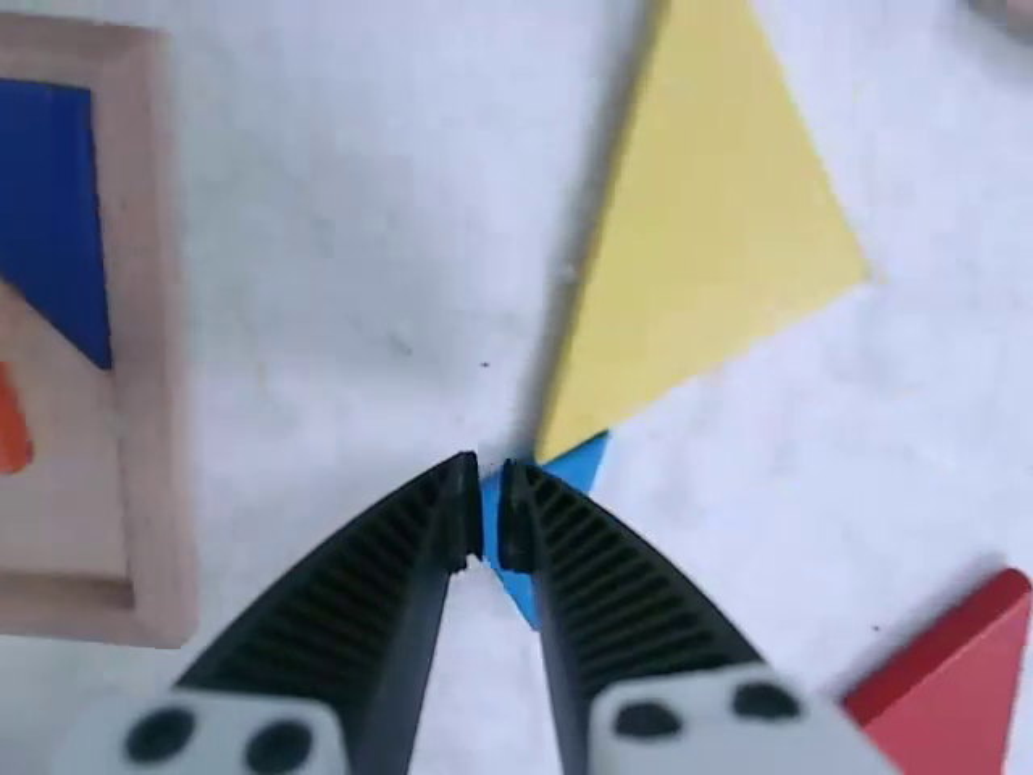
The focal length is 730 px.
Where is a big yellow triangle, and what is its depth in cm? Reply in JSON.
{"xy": [710, 242], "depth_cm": 11.9}
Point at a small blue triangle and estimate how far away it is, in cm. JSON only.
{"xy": [568, 462], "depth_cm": 13.5}
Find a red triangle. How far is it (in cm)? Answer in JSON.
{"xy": [953, 680], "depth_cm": 14.7}
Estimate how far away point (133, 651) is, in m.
0.161
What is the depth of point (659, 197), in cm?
11.7
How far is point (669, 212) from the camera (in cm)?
11.8
